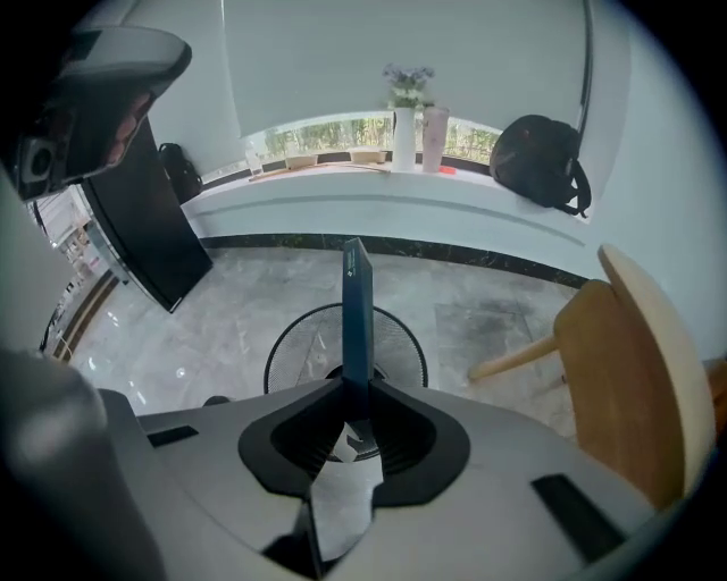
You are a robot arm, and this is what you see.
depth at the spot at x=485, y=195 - 499mm
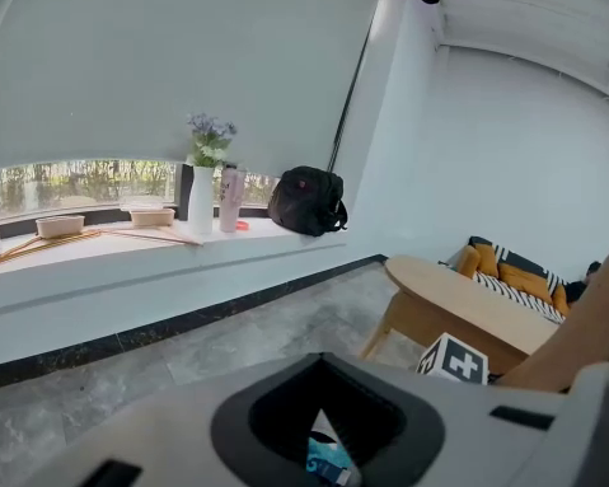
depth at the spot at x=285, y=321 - 878mm
